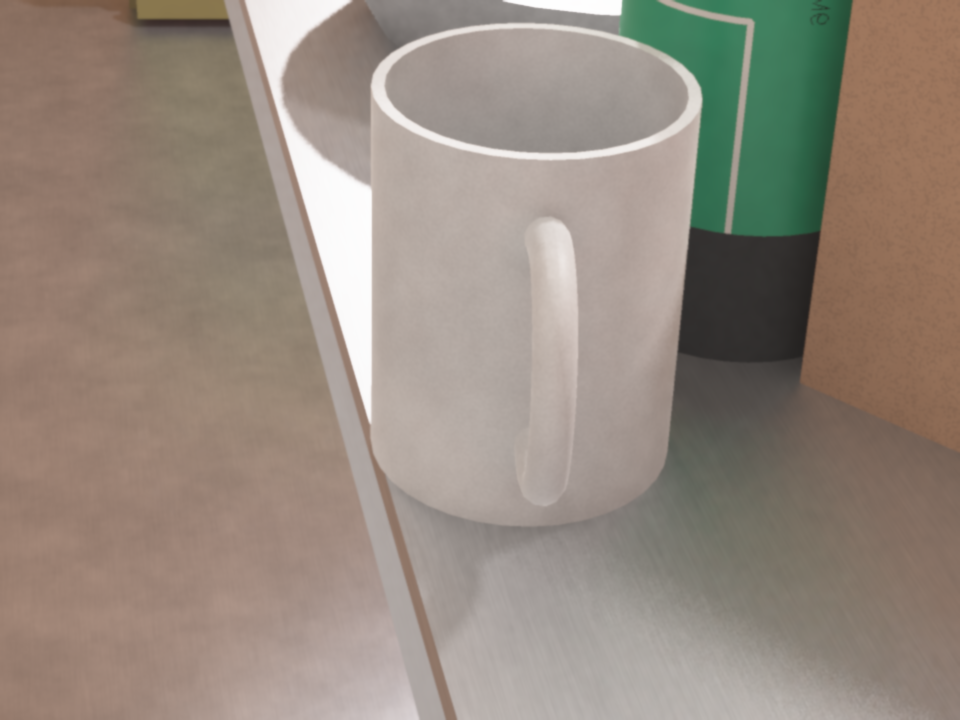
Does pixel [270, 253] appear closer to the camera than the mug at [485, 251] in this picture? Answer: Nope
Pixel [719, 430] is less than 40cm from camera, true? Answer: Nope
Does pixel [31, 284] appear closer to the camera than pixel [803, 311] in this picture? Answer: Nope
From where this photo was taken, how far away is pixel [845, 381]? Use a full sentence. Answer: Relative to the camera, pixel [845, 381] sits at a depth of 52.5cm.
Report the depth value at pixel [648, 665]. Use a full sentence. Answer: Looking through the camera, pixel [648, 665] is about 43.4cm away.
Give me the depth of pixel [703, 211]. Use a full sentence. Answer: The distance from the camera to pixel [703, 211] comes out to 52.3cm.
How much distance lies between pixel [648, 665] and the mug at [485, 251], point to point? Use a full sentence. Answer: The segment joining pixel [648, 665] and the mug at [485, 251] has a length of 9.9cm.
